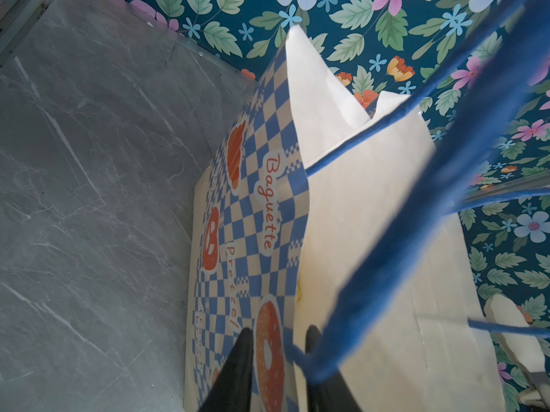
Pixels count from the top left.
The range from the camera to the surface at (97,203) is 30.1cm.
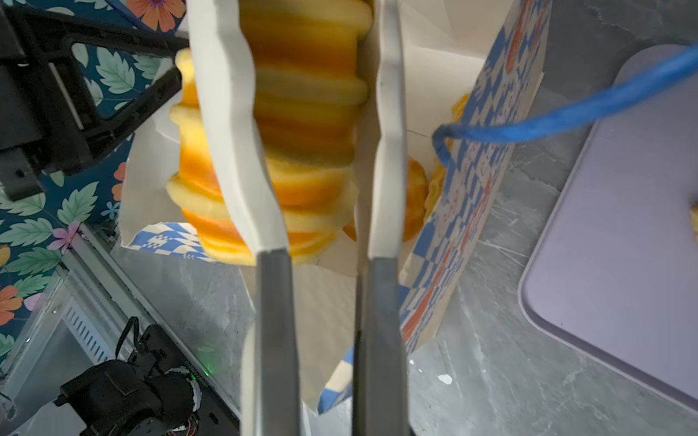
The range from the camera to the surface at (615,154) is 36.5cm.
